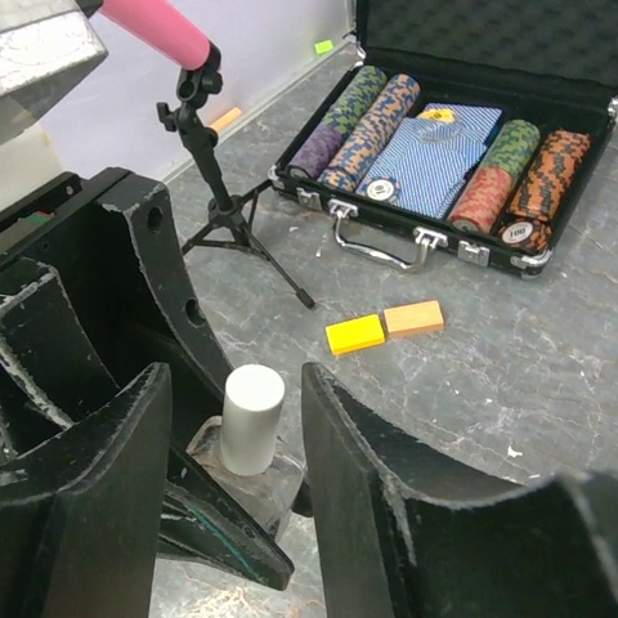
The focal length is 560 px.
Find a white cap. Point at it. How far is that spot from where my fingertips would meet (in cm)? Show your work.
Where the fingertips would meet: at (235, 373), depth ≈ 15.0 cm
White cap: at (250, 408), depth ≈ 13.8 cm
Ahead = object depth - fingertip depth = 13.8 - 15.0 = -1.2 cm
Right of the fingertips ≈ 0.4 cm
Down from the fingertips ≈ 0.7 cm
Total distance = sqrt(ahead^2 + right^2 + down^2) = sqrt((-1.2)^2 + 0.4^2 + 0.7^2) = 1.4 cm
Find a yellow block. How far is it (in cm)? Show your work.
Pixel: (359, 334)
Opposite edges: (328, 341), (382, 328)
Span in pixels = sqrt((382 - 328)^2 + (341 - 328)^2) = 56 px
True span ≈ 5.1 cm
Depth = focal length * true span / span in pixels = 560 * 5.1 / 56 = 51.0 cm
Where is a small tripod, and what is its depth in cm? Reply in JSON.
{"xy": [201, 80], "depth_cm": 45.3}
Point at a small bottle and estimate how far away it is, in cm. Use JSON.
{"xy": [242, 453], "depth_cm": 15.3}
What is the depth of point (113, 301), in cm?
17.1
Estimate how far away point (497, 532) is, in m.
0.041
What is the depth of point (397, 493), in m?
0.062
